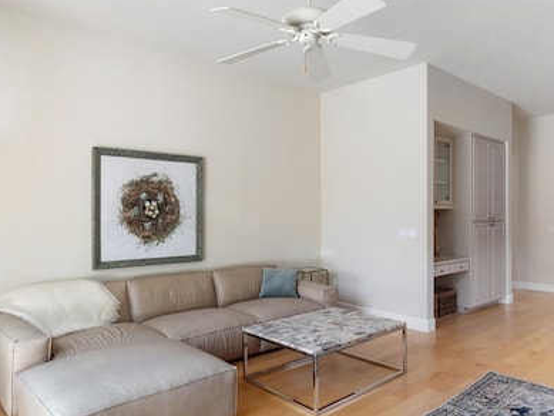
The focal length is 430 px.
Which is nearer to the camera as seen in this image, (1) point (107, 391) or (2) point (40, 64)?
(1) point (107, 391)

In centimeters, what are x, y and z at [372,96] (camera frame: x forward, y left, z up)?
(530, -114, 132)

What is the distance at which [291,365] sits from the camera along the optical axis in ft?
12.1

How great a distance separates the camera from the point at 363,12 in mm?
2329

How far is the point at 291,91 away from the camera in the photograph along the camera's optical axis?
220 inches

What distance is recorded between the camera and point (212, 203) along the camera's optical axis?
15.6ft

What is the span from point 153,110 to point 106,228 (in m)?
1.24

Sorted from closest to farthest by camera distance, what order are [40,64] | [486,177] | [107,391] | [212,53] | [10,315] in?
[107,391], [10,315], [40,64], [212,53], [486,177]

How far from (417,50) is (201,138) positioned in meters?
2.35

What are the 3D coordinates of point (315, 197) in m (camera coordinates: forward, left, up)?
(5.81, -0.51, 0.13)

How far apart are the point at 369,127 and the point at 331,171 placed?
2.54 ft

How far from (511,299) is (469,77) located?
10.7ft

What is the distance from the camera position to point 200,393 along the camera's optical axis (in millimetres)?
2452

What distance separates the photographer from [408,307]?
4893 millimetres

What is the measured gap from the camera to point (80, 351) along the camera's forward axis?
292 centimetres

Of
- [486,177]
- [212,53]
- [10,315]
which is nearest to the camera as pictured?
[10,315]

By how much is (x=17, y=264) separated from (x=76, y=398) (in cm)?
184

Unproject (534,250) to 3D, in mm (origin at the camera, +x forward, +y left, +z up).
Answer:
(7319, -4394, -728)

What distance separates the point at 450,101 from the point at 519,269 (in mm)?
4012

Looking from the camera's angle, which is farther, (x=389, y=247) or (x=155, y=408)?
(x=389, y=247)

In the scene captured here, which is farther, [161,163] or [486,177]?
[486,177]

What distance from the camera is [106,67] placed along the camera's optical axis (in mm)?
4067

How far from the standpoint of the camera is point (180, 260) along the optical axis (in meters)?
4.45
